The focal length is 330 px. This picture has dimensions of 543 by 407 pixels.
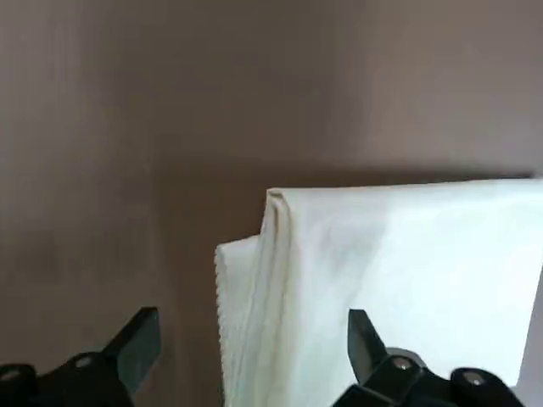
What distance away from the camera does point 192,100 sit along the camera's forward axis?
0.528 feet

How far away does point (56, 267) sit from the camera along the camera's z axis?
0.148 m

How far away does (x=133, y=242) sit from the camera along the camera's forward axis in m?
0.161

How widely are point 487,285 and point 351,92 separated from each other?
0.212 metres

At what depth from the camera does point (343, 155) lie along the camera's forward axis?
0.209 meters

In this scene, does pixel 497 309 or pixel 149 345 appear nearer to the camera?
pixel 149 345

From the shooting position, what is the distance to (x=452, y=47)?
234 mm

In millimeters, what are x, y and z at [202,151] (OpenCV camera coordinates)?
(-36, -29, 168)

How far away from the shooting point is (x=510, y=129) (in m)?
0.285

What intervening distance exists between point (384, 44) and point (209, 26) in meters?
0.114

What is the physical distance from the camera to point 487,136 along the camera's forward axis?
273mm

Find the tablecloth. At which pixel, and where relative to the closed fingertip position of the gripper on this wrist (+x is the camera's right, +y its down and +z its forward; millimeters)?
(399, 254), offset (96, -18, 72)

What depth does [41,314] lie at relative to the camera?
0.489 ft

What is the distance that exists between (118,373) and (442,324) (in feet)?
0.823

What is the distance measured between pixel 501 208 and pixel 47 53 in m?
0.316

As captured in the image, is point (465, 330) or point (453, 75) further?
point (465, 330)

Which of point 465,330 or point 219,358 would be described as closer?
point 219,358

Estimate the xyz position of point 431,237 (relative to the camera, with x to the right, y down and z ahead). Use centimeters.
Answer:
(11.5, 2.2, 23.8)
